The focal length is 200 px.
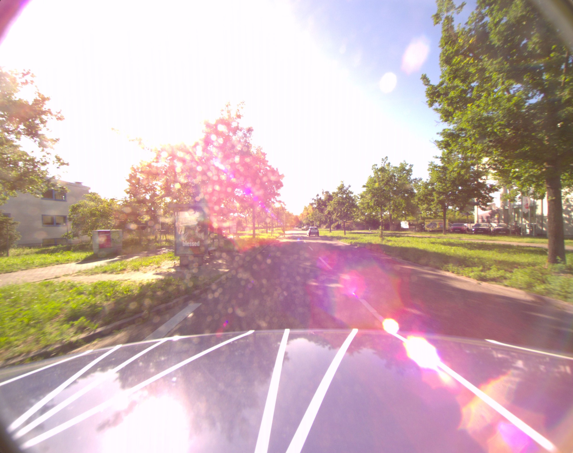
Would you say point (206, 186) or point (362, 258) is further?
point (206, 186)

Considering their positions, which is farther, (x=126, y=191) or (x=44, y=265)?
(x=126, y=191)

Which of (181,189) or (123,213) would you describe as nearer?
(181,189)

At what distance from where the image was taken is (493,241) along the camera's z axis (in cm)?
1626

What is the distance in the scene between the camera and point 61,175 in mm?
9582

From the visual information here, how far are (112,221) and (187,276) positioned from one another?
16956 mm

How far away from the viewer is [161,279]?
662 cm

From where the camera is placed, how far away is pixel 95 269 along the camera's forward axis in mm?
7205

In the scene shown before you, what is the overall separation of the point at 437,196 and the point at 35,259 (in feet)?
105

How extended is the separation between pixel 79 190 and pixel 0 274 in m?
22.9

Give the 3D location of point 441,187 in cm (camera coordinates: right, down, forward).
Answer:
(1708, -454, 2232)

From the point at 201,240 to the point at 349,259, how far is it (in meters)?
7.02

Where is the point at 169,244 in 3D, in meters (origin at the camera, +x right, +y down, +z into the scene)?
(-10.61, 1.38, 17.99)

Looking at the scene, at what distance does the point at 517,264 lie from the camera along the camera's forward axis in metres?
7.78

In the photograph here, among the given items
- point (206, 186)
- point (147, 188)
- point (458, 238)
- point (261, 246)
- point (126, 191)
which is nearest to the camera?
point (206, 186)

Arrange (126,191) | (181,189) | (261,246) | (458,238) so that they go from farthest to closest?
(126,191), (458,238), (261,246), (181,189)

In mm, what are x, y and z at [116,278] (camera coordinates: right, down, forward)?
(-5579, 1626, 6571)

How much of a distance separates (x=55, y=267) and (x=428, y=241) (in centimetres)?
2212

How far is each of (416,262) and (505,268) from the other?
2.57 m

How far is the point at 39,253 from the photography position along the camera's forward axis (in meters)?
12.3

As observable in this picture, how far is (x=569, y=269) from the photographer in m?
5.89

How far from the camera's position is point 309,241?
21514 millimetres

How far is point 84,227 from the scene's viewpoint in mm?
17209
